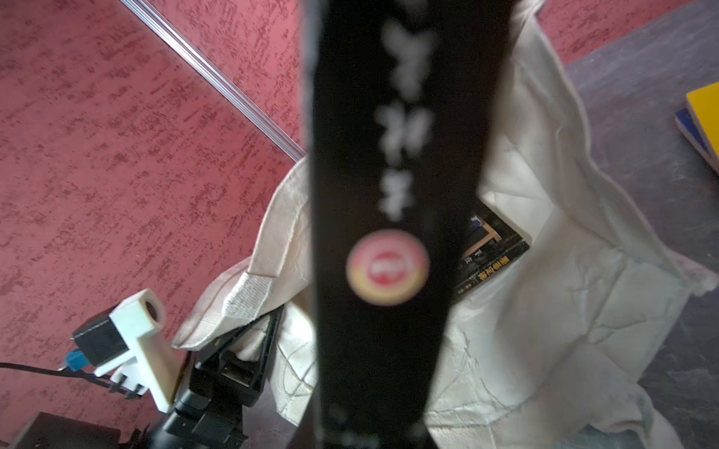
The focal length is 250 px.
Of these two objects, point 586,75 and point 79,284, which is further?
point 79,284

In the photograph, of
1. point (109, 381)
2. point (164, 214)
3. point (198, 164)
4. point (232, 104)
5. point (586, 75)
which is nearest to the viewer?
point (109, 381)

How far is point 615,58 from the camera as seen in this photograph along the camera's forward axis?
14.50 inches

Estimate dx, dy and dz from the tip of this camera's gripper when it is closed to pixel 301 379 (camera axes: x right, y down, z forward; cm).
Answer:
(-5.1, 8.8, 13.9)

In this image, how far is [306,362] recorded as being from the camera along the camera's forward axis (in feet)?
0.771

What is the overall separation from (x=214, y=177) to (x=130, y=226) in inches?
8.57

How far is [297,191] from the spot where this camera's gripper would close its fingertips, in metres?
0.151

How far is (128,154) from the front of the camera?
59.1 centimetres

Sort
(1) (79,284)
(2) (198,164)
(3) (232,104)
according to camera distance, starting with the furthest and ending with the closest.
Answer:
(3) (232,104) → (2) (198,164) → (1) (79,284)

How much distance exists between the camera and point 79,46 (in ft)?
1.855

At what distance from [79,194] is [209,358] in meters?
0.572

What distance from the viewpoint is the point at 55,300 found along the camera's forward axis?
482 millimetres

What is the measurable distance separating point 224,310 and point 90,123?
649 millimetres

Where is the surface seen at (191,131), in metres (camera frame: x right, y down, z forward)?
(-0.448, -0.226, 0.688)

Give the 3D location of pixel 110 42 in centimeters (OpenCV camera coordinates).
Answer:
(-58.7, -39.6, 60.2)

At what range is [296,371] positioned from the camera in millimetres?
237

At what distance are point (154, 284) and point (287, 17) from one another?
63.8 cm

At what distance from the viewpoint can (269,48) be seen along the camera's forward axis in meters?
0.626

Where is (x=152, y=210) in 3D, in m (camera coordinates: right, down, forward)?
(-0.485, -0.022, 0.602)

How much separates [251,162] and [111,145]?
1.033 ft

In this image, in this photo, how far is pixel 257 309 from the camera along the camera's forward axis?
21.8 cm

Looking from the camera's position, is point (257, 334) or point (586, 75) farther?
point (586, 75)

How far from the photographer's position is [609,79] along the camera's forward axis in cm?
35.7

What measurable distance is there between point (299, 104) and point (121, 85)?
0.420m

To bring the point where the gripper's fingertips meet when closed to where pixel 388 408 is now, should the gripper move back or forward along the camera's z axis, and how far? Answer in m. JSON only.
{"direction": "back", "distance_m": 0.045}

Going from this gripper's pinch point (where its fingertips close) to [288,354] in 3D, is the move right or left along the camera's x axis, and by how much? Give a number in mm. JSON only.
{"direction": "left", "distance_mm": 65}
